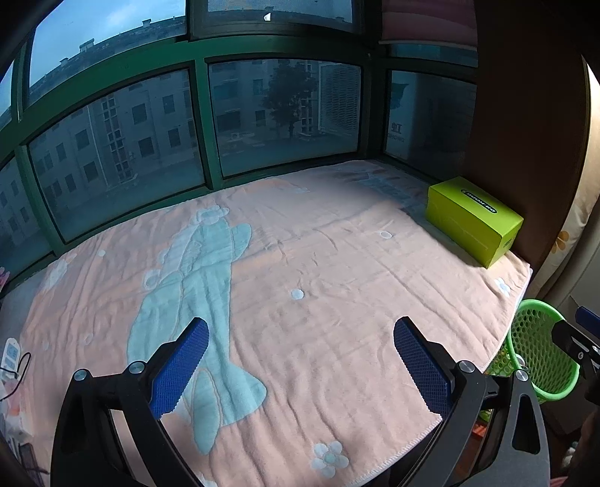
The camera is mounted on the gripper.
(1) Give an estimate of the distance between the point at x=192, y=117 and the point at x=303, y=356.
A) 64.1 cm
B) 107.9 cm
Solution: A) 64.1 cm
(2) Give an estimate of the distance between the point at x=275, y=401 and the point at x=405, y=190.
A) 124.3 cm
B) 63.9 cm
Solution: B) 63.9 cm
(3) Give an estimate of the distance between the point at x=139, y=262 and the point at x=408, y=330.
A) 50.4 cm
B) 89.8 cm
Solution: A) 50.4 cm
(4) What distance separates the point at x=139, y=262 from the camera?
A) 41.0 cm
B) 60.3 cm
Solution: A) 41.0 cm
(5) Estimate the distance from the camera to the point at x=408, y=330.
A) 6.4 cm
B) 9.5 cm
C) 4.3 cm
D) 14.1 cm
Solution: B) 9.5 cm
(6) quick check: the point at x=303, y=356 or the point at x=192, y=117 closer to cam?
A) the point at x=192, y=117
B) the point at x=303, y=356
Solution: B) the point at x=303, y=356
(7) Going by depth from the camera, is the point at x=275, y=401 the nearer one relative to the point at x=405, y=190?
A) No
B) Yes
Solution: B) Yes
